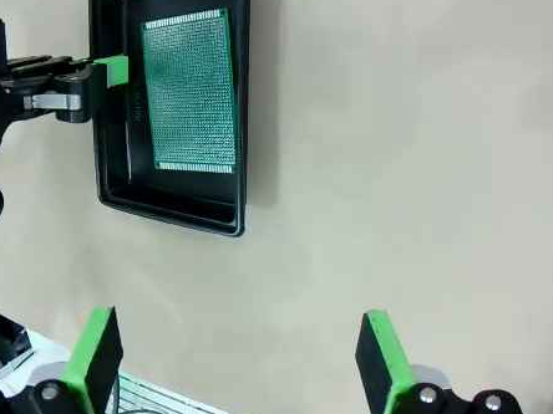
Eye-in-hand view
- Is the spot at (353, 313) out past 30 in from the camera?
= nope
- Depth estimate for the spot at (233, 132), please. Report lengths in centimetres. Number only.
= 31.8
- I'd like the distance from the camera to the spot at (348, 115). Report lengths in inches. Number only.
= 11.1
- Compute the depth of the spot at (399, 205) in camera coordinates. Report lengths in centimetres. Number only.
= 28.5
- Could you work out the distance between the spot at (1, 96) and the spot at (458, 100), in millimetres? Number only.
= 270
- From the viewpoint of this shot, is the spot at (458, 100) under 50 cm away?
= yep
